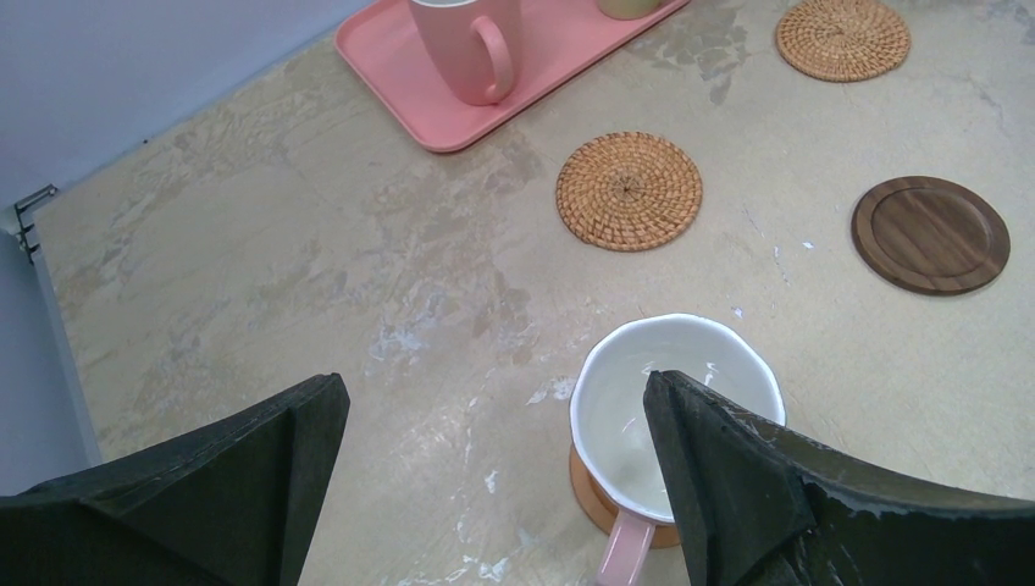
**Quick check: width of the woven coaster at <630, 177>, in metres?**
0.106

**I'm wondering how far the cup at <469, 29> is from the pink tray at <573, 36>. [metres]**
0.142

**If you measured from the camera, would the cup at <469, 29> or the pink tray be closer?**
cup

